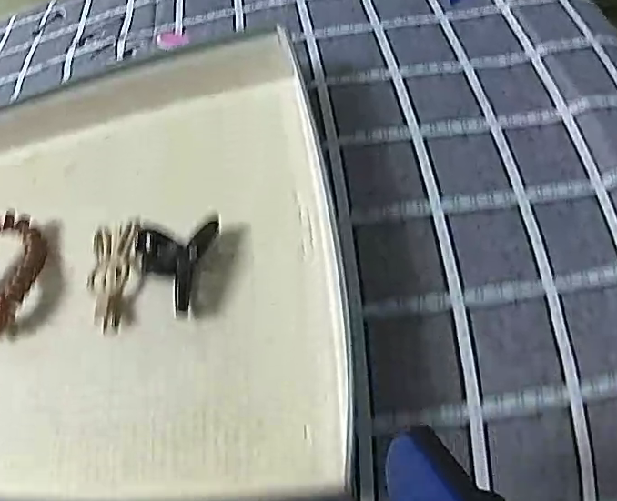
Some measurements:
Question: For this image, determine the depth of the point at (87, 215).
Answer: About 25.4 centimeters.

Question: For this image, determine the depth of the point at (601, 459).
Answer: About 16.7 centimeters.

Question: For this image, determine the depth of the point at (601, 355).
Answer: About 18.8 centimeters.

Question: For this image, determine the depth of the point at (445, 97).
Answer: About 26.4 centimeters.

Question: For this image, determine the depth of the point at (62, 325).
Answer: About 22.1 centimeters.

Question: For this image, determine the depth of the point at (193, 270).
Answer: About 21.5 centimeters.

